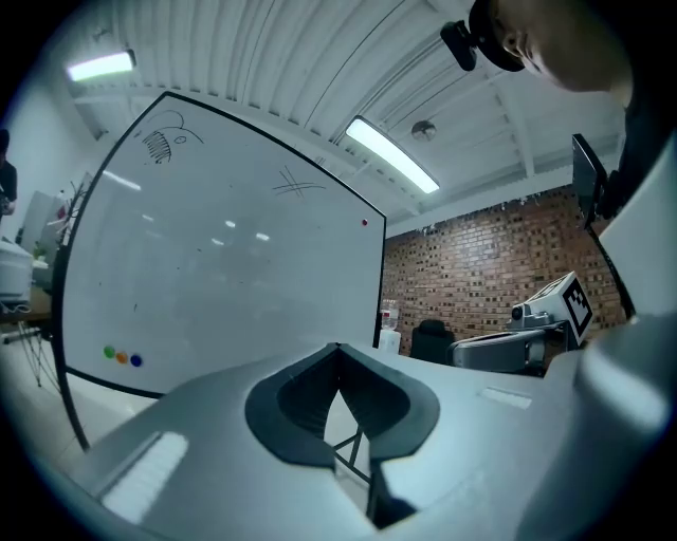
How far is the surface at x=454, y=323 from me, looking through this camera? In feet, please.
Around 5.4 feet
Report the depth value at the surface at x=399, y=163. In feet, please.
Around 4.3 feet
Find out if the surface at x=349, y=304 is farther than 3 feet from the camera
No
Give the depth of the surface at x=399, y=231 relative to the camera. In feet, please.
Around 9.0 feet
What's the depth to the surface at x=292, y=134? In feet, please.
Around 4.5 feet
Give the depth of the surface at x=454, y=221 relative to the camera. In feet, please.
Around 6.3 feet
